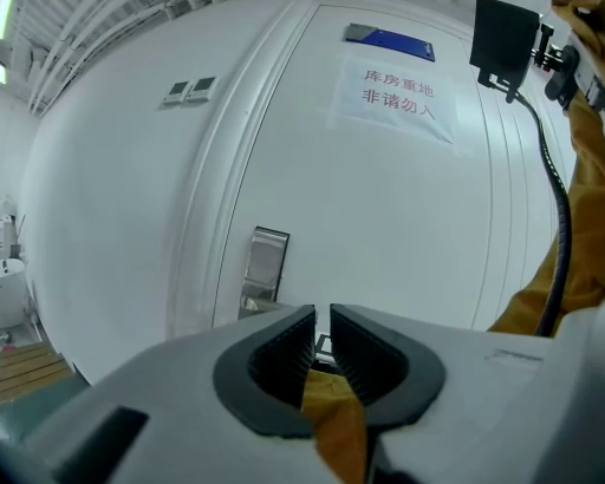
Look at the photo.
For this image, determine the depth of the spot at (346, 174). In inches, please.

The z-distance from the camera to the spot at (346, 174) is 13.0 inches.

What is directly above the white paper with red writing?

A blue plate

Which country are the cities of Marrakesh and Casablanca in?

Both cities are in Morocco.

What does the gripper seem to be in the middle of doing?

It seems to be approaching a closed white door, perhaps to open it.

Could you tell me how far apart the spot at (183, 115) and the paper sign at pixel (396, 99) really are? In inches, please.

Measured point to point, the spot at (183, 115) and the paper sign at pixel (396, 99) are 22.4 inches apart.

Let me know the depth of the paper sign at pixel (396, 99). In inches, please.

The image puts the paper sign at pixel (396, 99) at a depth of 12.2 inches.

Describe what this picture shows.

A wide-angle view over a gripper with dark fingers shows a white door with a metal handle, a paper notice in red Chinese characters and a blue plate, beside a white wall, with mustard-coloured fabric and a black cable on the right.

